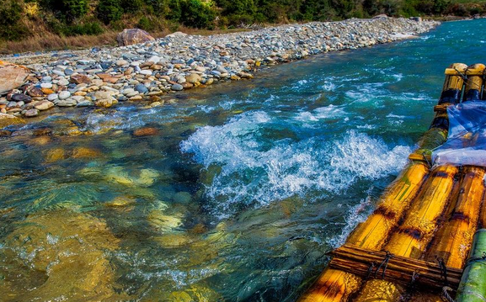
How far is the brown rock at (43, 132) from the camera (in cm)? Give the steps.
Edge pixels: (33, 132), (51, 130)
Actual size ≈ 38.9 cm
Size in pixels = sqrt((51 - 33)^2 + (132 - 130)^2) = 18 px
Focal length ≈ 340 px
Depth = focal length * actual size / size in pixels = 340 * 38.9 / 18 = 734.8 cm
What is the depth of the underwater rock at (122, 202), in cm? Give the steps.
Edge pixels: (105, 203), (135, 200)
Actual size ≈ 37.7 cm
Size in pixels = sqrt((135 - 105)^2 + (203 - 200)^2) = 30 px
Depth = focal length * actual size / size in pixels = 340 * 37.7 / 30 = 427.3 cm
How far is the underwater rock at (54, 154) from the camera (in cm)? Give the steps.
Edge pixels: (45, 157), (65, 153)
Actual size ≈ 35.3 cm
Size in pixels = sqrt((65 - 45)^2 + (157 - 153)^2) = 20 px
Depth = focal length * actual size / size in pixels = 340 * 35.3 / 20 = 600.1 cm
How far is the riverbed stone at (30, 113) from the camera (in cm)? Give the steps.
Edge pixels: (23, 114), (39, 111)
Actual size ≈ 39.7 cm
Size in pixels = sqrt((39 - 23)^2 + (114 - 111)^2) = 16 px
Depth = focal length * actual size / size in pixels = 340 * 39.7 / 16 = 843.6 cm
